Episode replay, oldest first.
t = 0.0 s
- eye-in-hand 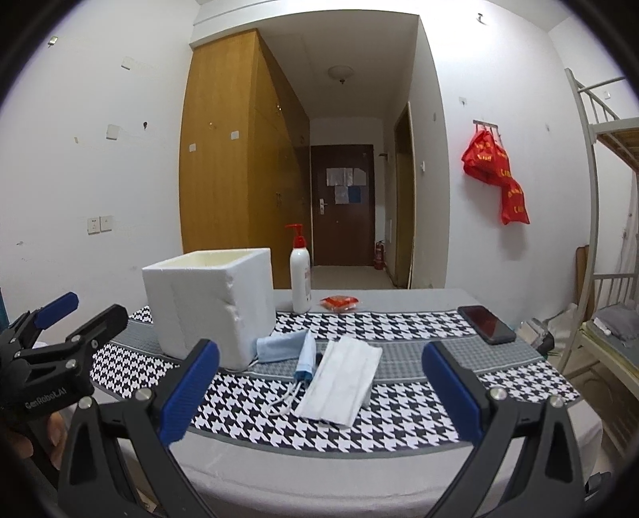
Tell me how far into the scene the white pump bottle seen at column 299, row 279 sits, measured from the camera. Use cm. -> 52.9 centimetres
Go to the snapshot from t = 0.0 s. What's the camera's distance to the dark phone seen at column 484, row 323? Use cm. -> 40.8 centimetres
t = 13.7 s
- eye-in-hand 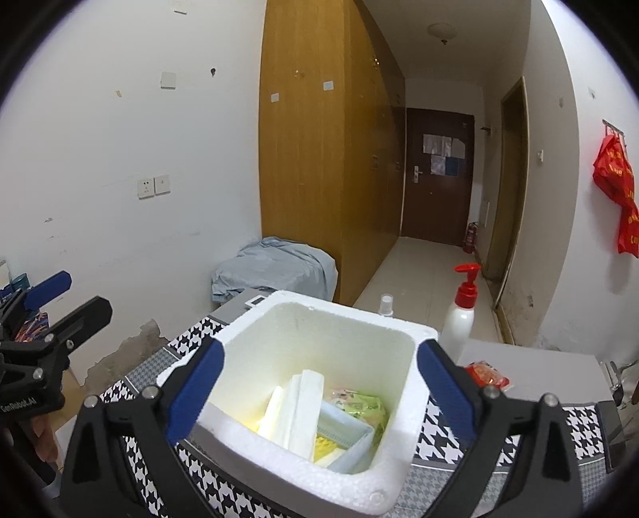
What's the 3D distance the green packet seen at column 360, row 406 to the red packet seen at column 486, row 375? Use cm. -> 22.7 centimetres
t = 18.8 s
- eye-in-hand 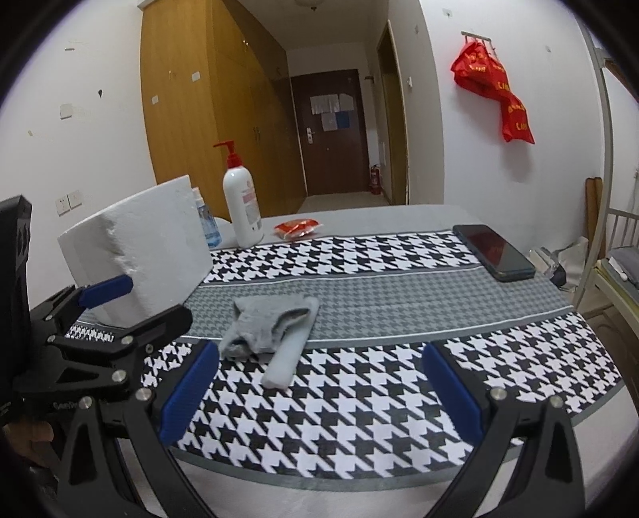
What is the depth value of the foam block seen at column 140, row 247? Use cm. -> 22.2 centimetres
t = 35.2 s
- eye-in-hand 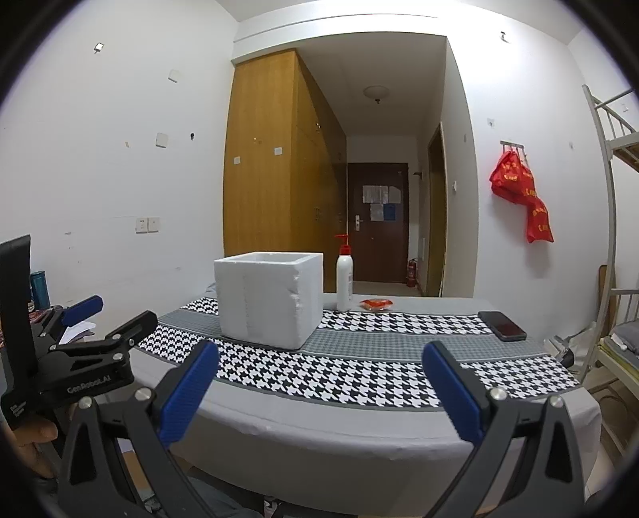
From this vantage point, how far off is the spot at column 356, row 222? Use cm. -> 405.1 centimetres
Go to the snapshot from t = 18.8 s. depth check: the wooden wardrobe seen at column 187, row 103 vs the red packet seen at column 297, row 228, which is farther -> the wooden wardrobe
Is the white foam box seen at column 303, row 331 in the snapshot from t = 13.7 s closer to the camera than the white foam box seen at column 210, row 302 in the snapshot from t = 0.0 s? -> yes
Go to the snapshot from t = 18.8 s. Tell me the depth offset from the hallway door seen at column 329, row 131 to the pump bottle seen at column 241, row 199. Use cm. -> -292.4 centimetres
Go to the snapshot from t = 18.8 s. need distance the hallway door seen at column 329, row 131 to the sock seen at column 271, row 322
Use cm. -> 380.3 centimetres
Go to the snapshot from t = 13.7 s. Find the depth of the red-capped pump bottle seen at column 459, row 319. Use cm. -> 25.7 centimetres
